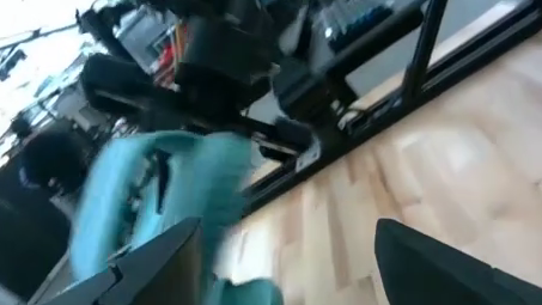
How distant is point 388,193 from point 24,203, in centimetres? -> around 445.9 cm
Compare the depth of point 439,188 and point 52,233; which is closer to the camera? -> point 439,188
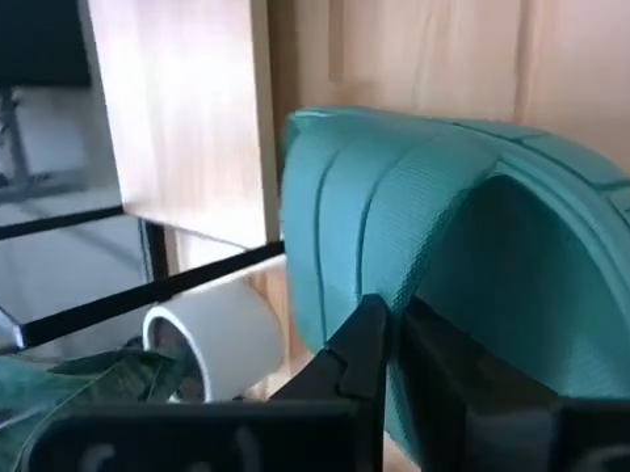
How distant is point 267,320 from point 137,138, in centimetres? -> around 18.4 cm
Compare the depth of point 137,138 and point 298,55; which is closer to the camera? -> point 298,55
